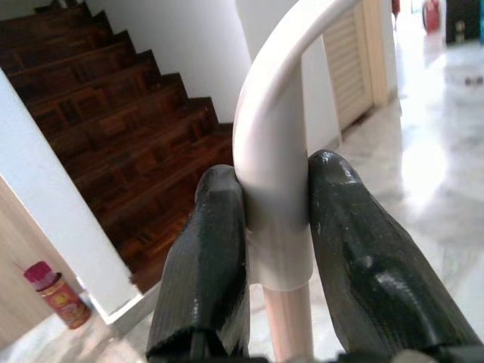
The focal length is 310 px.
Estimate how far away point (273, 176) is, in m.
0.080
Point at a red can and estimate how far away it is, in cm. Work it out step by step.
Pixel: (49, 283)
Edges: (34, 264), (83, 323)
Span in the image = sqrt((83 - 34)^2 + (323 - 264)^2) = 77 px
Actual span: about 30.0 cm
Distance = focal length * actual span / span in the image = 310 * 30.0 / 77 = 120.8 cm
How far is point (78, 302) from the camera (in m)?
1.185
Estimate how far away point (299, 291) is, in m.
0.107
